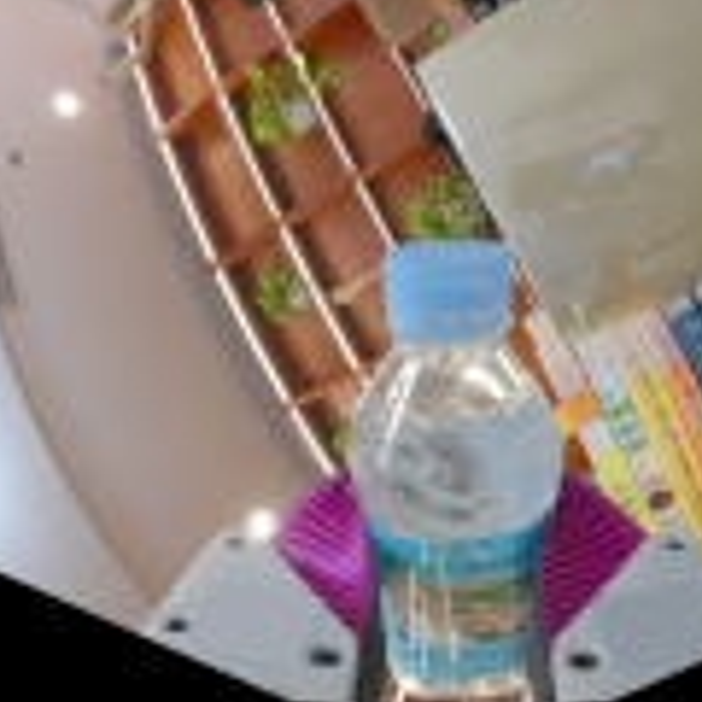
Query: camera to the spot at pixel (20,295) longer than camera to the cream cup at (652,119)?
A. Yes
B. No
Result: A.
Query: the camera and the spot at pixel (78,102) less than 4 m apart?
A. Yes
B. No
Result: A.
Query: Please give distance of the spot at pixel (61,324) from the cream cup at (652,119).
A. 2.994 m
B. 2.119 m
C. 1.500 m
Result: B.
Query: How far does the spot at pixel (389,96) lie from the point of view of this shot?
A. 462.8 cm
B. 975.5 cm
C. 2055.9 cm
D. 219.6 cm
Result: D.
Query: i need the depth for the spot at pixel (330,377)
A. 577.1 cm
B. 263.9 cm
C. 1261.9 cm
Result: B.
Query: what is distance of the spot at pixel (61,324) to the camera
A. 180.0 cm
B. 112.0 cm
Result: A.
